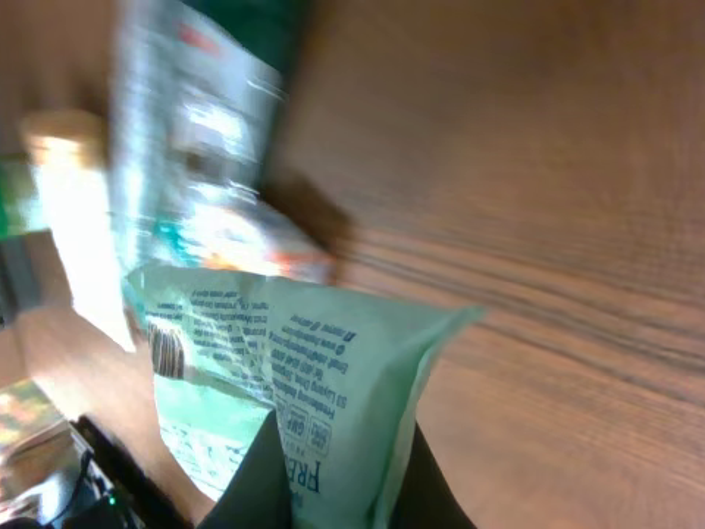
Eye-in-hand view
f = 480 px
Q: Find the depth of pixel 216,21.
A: 20.7 centimetres, roughly.
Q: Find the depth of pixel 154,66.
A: 24.9 centimetres, roughly.
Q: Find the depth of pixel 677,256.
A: 12.7 centimetres, roughly.
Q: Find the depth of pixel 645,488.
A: 15.1 centimetres, roughly.
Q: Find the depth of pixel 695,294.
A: 12.7 centimetres, roughly.
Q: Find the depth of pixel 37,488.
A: 188.1 centimetres, roughly.
